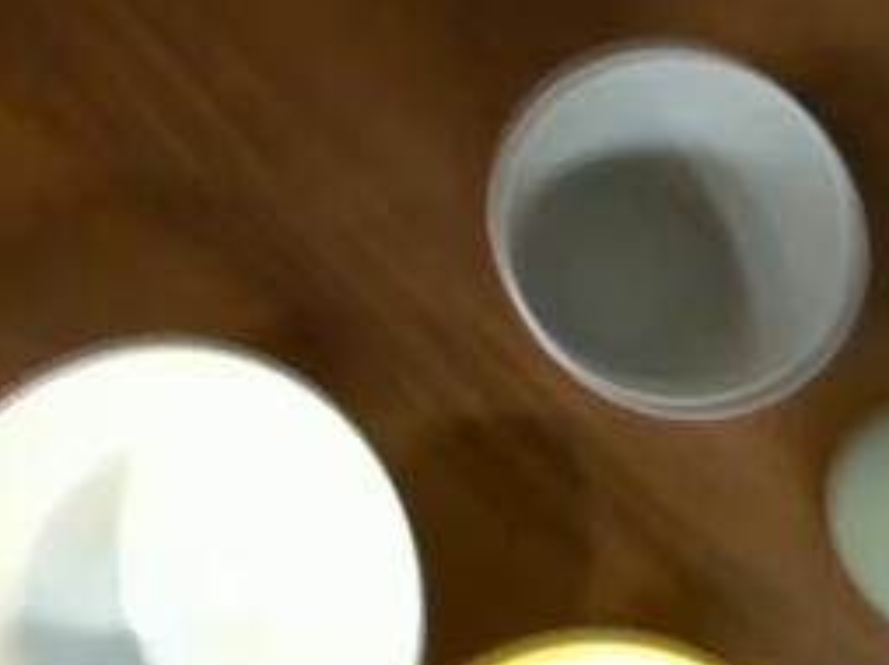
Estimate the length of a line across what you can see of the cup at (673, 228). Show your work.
Real size: about 8.2 cm
Endpoints: (537, 92), (814, 369)
Size in pixels = sqrt((814 - 537)^2 + (369 - 92)^2) = 392 px
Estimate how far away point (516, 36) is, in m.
0.339
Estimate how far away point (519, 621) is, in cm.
29.9
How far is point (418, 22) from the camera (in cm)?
33.9
